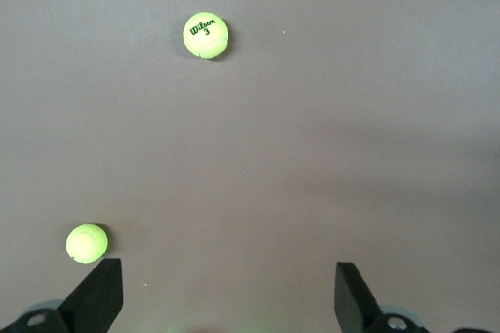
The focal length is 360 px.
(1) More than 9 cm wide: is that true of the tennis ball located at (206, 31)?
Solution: No
